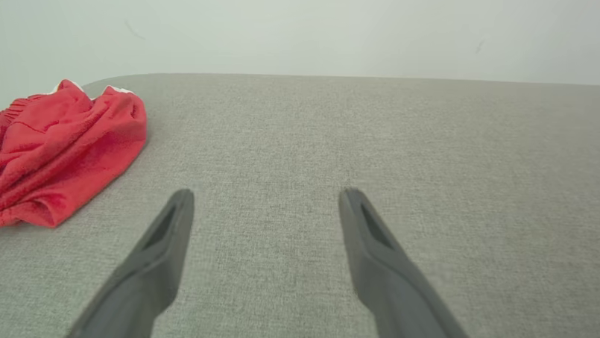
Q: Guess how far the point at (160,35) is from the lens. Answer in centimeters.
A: Roughly 61.6 centimeters
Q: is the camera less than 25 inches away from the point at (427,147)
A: Yep
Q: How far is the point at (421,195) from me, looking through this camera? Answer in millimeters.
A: Roughly 257 millimeters
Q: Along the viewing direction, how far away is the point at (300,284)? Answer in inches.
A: Roughly 7.9 inches
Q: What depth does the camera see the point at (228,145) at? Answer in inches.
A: Roughly 12.1 inches
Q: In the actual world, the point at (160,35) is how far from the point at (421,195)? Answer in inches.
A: Roughly 21.4 inches
